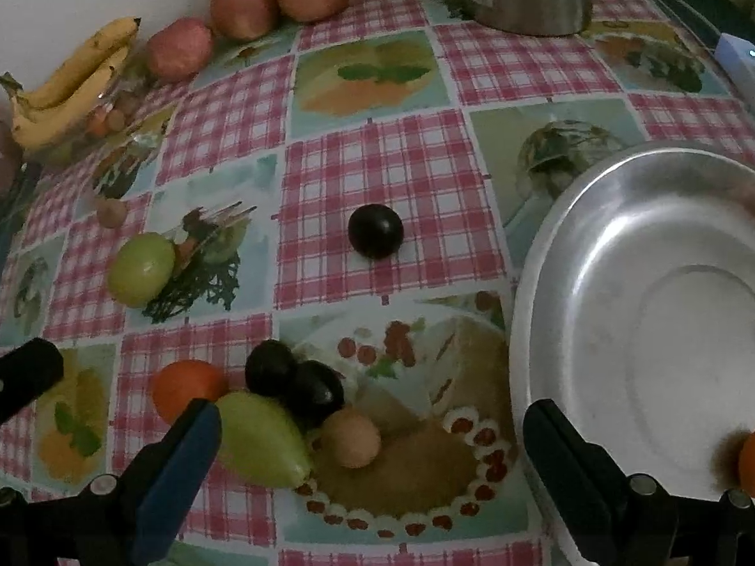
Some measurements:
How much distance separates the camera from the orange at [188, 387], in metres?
0.166 metres
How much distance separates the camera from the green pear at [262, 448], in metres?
0.149 metres
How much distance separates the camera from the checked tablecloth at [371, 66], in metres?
0.268 metres
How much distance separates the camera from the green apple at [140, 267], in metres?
0.210 metres
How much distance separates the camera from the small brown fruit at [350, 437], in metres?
0.153 metres
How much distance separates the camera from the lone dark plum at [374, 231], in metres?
0.188 metres
